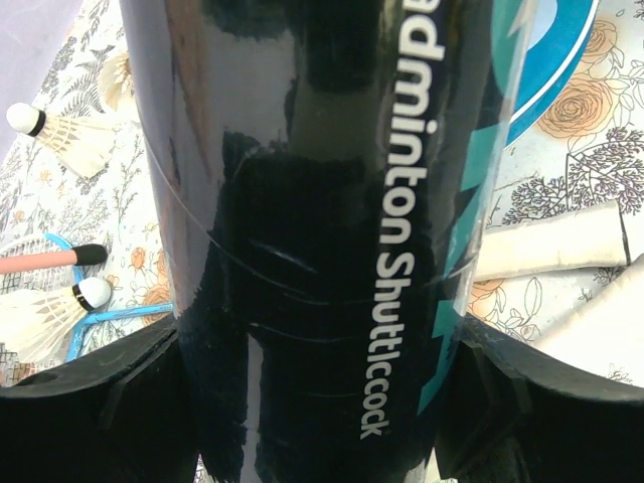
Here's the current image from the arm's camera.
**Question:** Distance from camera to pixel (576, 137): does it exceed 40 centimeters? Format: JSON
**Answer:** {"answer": false}

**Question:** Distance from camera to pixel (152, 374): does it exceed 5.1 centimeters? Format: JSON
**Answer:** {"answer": true}

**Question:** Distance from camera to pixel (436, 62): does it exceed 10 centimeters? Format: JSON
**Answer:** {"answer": false}

